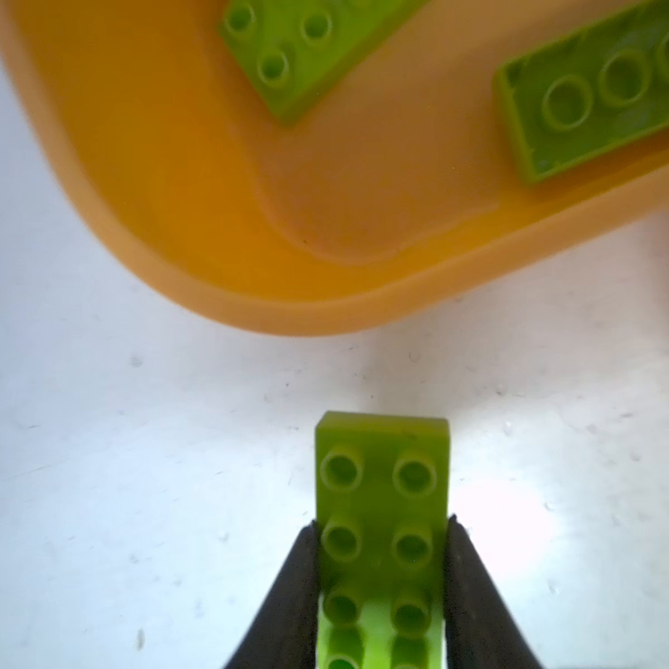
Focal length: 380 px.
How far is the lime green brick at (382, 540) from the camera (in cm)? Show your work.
Actual size ~ 2.8 cm
Opposite edges: (321, 540), (444, 540)
Size in pixels = 444 - 321 = 123 px
Distance = focal length * actual size / size in pixels = 380 * 2.8 / 123 = 8.7 cm
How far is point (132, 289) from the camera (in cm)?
14.2
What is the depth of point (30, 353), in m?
0.148
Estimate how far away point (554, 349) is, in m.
0.128
